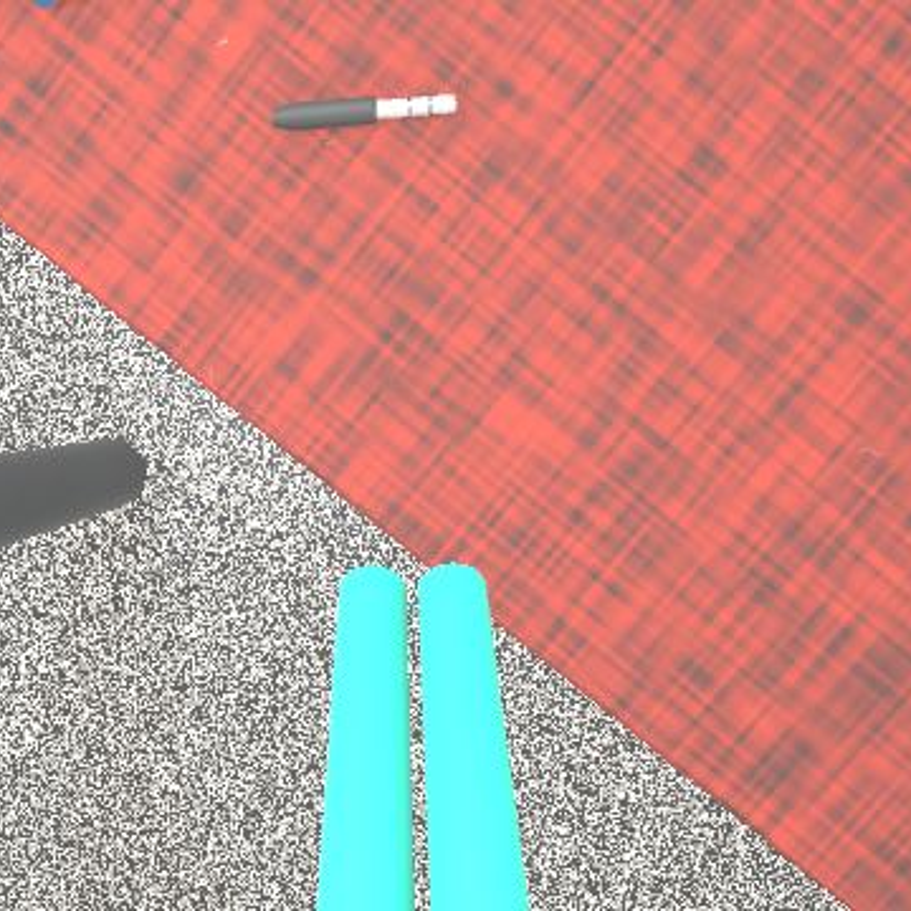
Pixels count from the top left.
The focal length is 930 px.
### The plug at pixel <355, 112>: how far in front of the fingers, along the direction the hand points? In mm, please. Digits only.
259

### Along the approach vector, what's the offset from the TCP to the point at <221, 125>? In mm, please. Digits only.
270

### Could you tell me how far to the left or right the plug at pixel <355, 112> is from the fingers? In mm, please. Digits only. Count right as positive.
-15

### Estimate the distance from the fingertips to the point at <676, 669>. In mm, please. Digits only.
263

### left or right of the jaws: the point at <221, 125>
left

